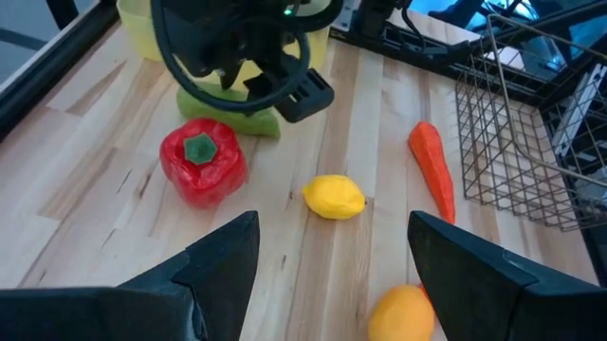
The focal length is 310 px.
The approach-axis offset between the TCP and the lemon seen at column 334, row 197 is 20.0 centimeters.
Measured against the claw, the red pepper seen at column 203, row 162 lies left.
